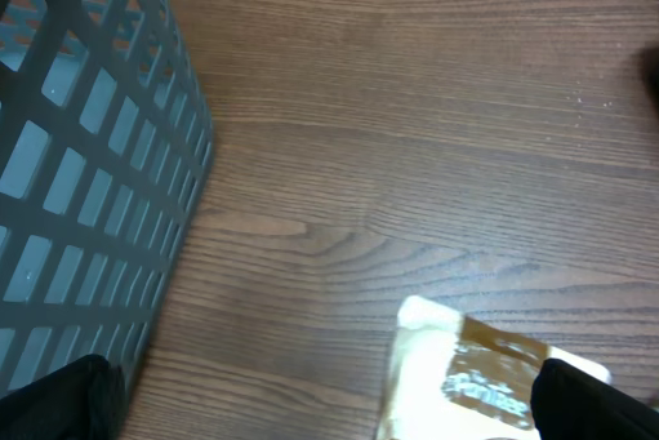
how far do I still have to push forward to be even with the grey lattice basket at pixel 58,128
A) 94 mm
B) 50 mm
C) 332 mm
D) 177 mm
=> A) 94 mm
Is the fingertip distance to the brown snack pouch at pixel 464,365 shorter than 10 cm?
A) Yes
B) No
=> B) No
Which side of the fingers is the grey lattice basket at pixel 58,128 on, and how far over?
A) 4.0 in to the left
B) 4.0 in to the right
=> A) 4.0 in to the left
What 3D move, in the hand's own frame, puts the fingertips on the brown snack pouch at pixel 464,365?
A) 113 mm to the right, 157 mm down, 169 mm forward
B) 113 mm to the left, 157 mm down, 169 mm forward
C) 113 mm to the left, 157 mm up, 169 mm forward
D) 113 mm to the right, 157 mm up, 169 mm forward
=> A) 113 mm to the right, 157 mm down, 169 mm forward
